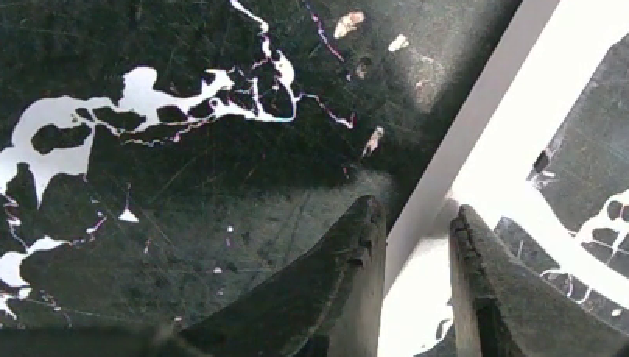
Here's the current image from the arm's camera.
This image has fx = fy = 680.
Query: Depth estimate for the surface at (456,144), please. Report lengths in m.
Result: Around 0.153 m.
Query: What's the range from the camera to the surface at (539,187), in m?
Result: Around 0.164 m.
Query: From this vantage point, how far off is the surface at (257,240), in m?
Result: Around 0.165 m.
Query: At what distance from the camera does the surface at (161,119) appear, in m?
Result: Around 0.146 m.
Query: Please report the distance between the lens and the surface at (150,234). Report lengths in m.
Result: Around 0.161 m.
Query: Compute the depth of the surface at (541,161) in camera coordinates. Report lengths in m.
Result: Around 0.159 m.
